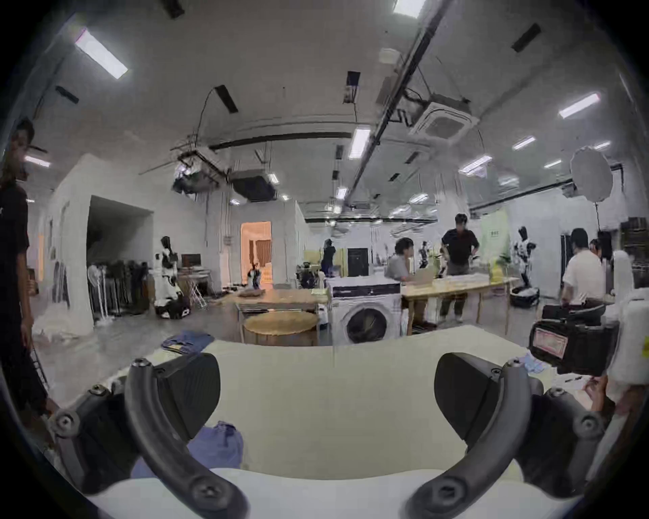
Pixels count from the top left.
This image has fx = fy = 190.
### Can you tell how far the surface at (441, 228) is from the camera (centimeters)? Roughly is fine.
Maybe 594 cm.

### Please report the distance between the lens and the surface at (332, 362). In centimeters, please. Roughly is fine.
Roughly 84 cm.

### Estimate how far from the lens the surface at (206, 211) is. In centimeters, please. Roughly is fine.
Estimated at 537 cm.

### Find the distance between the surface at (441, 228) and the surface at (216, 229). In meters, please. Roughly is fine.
I get 7.59 m.

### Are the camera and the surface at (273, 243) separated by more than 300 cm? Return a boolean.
true

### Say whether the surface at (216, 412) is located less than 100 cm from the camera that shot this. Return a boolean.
true

